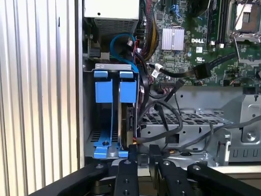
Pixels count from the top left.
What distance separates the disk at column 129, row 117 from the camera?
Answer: 22 cm
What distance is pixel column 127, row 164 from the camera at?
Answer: 11 cm
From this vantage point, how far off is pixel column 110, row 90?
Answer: 21 cm
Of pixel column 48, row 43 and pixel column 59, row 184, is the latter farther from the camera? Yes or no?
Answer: No
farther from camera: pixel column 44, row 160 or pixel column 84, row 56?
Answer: Pixel column 44, row 160
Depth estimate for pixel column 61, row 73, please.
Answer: 36 cm
